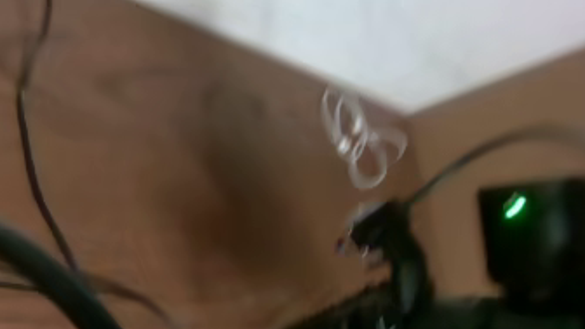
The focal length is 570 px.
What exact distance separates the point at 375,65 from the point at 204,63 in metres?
0.31

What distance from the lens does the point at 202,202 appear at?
21.95 inches

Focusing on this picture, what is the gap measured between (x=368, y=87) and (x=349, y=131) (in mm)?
102

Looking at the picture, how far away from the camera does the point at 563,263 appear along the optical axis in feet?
1.12

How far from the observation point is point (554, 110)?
949mm

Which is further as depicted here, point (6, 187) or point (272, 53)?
point (272, 53)

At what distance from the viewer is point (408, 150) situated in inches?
41.04

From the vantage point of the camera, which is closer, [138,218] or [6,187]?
[6,187]

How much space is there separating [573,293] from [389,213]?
121 millimetres

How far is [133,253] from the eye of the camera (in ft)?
1.52

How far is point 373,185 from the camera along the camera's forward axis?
88.6cm

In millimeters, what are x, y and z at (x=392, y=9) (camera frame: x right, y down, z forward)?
(113, -181, 711)

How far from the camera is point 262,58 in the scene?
0.73m

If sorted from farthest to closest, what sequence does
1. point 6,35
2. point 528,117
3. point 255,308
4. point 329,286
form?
point 528,117, point 329,286, point 255,308, point 6,35

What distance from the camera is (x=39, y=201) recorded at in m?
0.40

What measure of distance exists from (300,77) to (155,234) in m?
0.38

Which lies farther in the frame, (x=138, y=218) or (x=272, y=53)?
(x=272, y=53)

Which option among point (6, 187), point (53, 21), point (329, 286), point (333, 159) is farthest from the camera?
point (333, 159)

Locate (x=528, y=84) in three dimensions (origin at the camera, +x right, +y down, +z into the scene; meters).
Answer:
(0.364, -0.123, 0.977)

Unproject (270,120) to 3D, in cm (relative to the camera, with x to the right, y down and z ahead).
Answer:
(-2.9, -5.2, 70.6)

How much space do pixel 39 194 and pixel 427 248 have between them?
28.84 inches

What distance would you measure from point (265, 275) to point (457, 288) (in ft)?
1.66

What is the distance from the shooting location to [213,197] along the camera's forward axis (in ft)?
1.88
